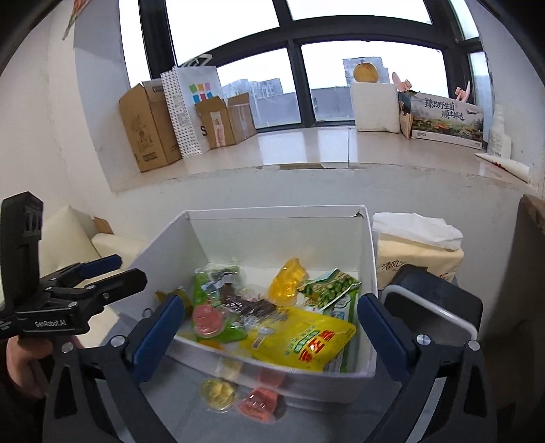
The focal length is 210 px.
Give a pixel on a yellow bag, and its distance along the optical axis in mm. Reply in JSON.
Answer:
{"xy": [299, 338], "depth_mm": 203}

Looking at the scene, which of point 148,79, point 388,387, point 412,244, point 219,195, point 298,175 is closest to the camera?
point 388,387

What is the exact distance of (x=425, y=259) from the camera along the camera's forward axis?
8.18 inches

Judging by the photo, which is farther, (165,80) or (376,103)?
(165,80)

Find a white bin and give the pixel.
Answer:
(369, 252)

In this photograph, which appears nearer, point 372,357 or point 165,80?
point 372,357

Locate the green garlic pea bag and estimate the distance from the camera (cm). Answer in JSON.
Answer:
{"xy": [331, 287], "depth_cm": 24.5}

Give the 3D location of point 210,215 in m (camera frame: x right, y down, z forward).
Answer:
(-0.093, -0.032, 0.328)

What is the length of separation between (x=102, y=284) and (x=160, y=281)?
0.18 meters

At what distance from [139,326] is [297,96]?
3.159 ft

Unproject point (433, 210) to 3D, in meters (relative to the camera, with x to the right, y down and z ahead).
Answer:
(0.336, -0.051, 0.329)

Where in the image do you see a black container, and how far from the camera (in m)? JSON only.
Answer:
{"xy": [432, 307], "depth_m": 0.158}

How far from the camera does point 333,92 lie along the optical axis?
0.72m

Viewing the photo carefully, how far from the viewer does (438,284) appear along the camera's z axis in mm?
176

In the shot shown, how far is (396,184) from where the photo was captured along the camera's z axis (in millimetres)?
337

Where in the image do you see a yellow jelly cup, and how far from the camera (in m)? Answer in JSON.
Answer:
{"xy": [218, 391], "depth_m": 0.177}

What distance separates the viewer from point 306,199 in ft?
1.42

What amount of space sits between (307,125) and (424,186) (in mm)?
665

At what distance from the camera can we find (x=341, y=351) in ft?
0.65

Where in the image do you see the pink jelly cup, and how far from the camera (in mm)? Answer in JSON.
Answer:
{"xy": [207, 319], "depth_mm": 253}

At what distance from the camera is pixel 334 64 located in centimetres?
63.4

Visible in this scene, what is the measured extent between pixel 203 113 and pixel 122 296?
0.80 metres

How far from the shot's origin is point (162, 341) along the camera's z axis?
0.244 ft
